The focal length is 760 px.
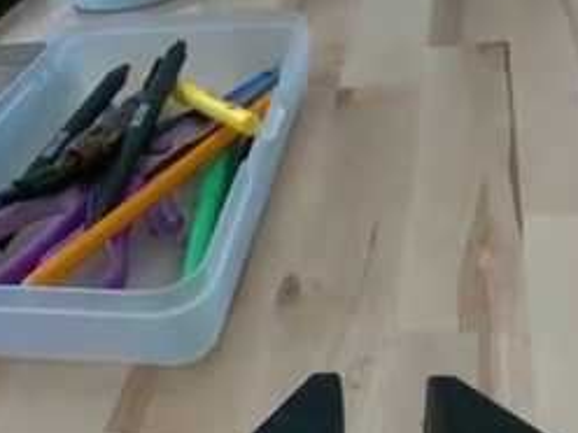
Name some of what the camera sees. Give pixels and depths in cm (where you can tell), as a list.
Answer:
- clear supply box [66,322]
- school supplies [122,175]: 30.9 cm

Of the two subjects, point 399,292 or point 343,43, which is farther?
point 343,43

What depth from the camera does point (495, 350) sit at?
0.775 feet

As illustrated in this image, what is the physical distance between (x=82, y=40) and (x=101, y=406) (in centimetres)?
23.0

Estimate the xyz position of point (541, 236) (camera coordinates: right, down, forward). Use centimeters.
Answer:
(9.4, 0.8, 27.8)

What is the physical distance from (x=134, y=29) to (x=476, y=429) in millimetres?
370

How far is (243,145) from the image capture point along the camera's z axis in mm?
337

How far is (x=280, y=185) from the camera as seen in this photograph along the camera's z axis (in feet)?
1.088

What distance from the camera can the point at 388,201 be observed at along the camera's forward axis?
310mm

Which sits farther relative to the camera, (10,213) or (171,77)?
(171,77)

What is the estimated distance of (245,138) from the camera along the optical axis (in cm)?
33.9

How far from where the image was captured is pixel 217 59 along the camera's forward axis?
0.413 m

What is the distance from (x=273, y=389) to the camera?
0.784ft

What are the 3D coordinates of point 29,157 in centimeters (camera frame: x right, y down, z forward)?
(-12.0, -2.7, 35.7)

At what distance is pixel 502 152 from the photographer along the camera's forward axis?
32.4cm

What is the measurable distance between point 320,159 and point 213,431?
152 mm

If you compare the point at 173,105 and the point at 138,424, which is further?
the point at 173,105

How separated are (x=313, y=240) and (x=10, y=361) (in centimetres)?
12.1
